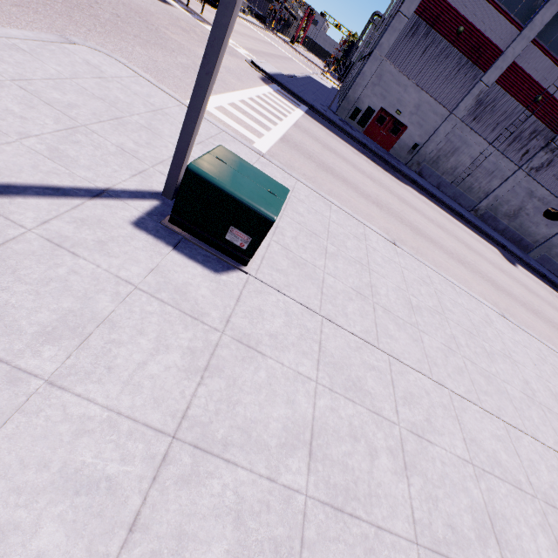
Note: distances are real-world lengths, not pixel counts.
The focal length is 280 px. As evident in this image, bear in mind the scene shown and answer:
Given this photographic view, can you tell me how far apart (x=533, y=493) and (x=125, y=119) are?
32.3 feet

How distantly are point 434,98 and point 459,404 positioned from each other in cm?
2616

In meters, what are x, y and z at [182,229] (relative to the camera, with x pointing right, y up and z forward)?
(-1.46, 0.75, 4.24)

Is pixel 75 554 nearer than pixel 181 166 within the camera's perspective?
Yes

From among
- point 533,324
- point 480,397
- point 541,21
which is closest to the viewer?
point 480,397

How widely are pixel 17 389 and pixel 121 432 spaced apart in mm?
841

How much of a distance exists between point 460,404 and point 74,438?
18.9ft

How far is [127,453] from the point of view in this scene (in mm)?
2240

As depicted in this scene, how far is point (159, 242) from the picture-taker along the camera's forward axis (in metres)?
3.89

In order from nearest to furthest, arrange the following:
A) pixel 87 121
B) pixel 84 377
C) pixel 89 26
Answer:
pixel 84 377
pixel 87 121
pixel 89 26

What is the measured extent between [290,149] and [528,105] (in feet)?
76.9

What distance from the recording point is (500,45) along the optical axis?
20188 mm

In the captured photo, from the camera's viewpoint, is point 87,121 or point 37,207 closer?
point 37,207

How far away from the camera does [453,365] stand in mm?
5812

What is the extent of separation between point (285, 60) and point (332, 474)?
4662 cm

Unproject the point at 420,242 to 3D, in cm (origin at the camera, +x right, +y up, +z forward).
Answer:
(600, 153, 1181)

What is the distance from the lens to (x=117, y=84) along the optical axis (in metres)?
6.48

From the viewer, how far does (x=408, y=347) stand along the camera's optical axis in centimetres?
539

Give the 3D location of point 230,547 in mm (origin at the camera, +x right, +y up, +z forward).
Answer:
(-379, -2100, 2186)

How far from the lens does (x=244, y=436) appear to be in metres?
2.79

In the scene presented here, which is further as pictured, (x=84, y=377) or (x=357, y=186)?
(x=357, y=186)

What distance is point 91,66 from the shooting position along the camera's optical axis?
641 cm

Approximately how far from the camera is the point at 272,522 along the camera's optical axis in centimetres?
243
